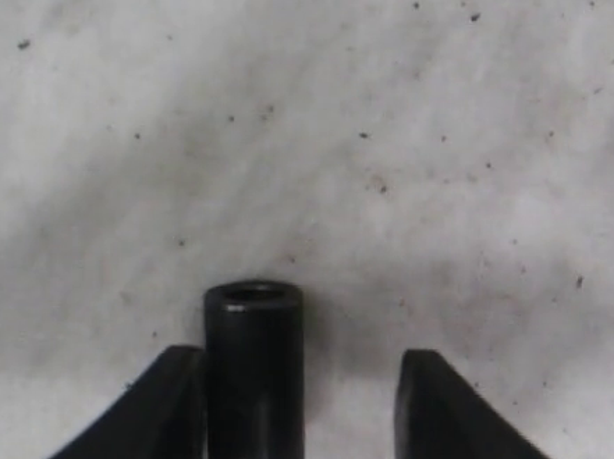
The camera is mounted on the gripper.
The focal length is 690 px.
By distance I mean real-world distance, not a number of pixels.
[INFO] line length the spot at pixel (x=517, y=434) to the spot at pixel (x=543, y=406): 5.6 cm.
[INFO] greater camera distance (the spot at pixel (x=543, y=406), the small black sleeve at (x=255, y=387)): The spot at pixel (x=543, y=406).
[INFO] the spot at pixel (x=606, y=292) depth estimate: 13.9 cm.
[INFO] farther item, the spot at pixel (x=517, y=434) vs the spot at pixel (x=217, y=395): The spot at pixel (x=217, y=395).
